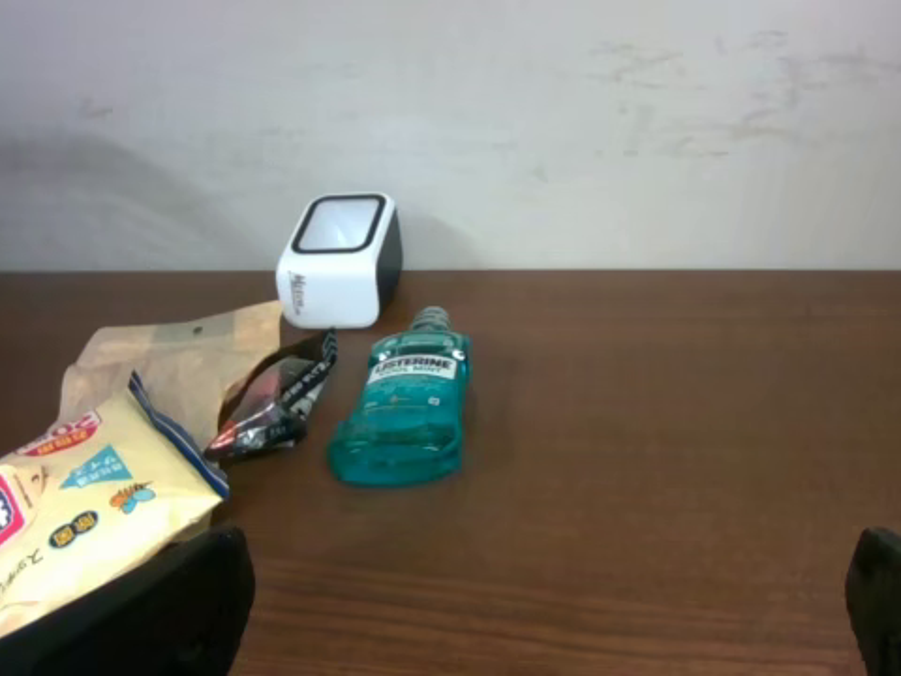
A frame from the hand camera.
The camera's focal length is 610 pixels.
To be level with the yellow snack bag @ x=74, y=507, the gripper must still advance 151 mm.
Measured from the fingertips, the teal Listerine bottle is 272 mm away.
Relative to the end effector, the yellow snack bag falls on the left.
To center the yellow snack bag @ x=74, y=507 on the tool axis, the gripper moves 221 mm to the left and 120 mm down.
